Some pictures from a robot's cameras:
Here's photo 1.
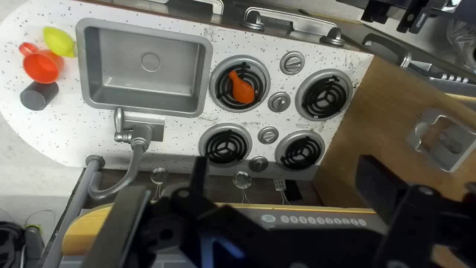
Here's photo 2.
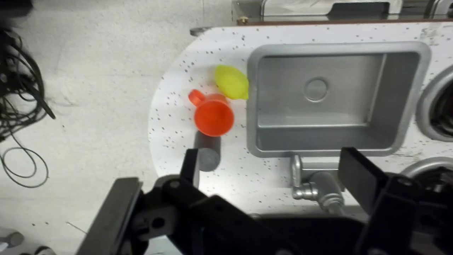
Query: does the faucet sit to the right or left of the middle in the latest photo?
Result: Right
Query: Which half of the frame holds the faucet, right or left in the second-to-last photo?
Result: Left
